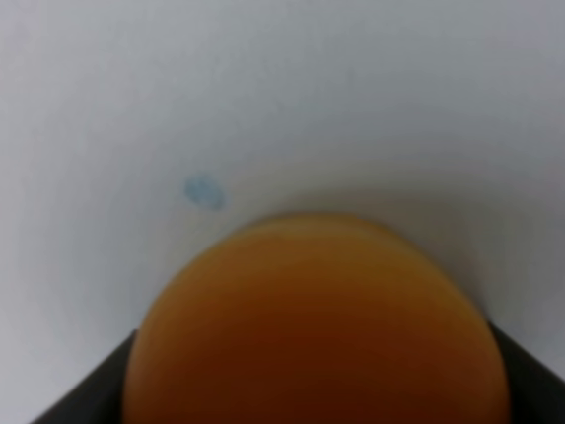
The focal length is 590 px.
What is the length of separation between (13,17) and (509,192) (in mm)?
96

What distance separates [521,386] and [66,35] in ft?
0.334

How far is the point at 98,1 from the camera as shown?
4.15 inches

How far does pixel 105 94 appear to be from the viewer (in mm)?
111

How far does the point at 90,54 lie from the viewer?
0.357ft

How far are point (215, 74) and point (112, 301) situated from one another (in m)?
0.054

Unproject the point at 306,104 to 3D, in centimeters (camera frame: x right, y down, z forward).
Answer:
(0.4, -2.0, 10.9)

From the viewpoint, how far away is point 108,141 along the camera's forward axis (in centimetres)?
11.5

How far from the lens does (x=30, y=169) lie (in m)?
0.118

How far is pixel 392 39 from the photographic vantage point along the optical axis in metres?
0.104

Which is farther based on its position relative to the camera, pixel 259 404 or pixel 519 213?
pixel 519 213

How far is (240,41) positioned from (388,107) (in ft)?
0.097

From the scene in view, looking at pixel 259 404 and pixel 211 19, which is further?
pixel 211 19

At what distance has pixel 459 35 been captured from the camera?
10.3cm

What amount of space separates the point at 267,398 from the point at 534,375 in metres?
0.054

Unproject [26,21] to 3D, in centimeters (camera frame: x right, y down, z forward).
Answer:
(-4.6, -3.4, 10.8)

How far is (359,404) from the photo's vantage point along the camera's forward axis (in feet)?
0.274

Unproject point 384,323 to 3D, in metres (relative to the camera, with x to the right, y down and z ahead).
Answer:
(0.015, 0.017, 0.088)

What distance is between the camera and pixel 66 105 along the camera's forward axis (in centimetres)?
11.3

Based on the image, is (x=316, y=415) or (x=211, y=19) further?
(x=211, y=19)

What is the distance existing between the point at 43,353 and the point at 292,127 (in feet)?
0.248
